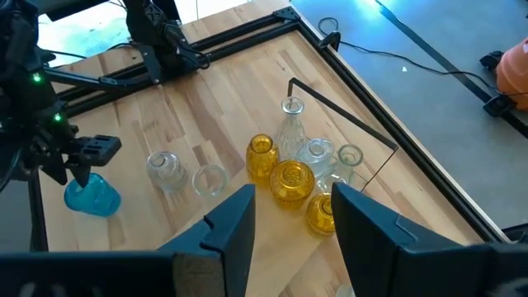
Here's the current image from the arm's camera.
**Which side of the amber vase at (319, 217), right or left as the camera sees it, would you poke so that it slides closer to the blue vase at (94, 200)? Format: JSON**
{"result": "right"}

**If the arm must stay on the far side of the blue vase at (94, 200) from the amber vase at (319, 217), which side of the blue vase at (94, 200) should it be on, right or left? Format: JSON**
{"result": "left"}

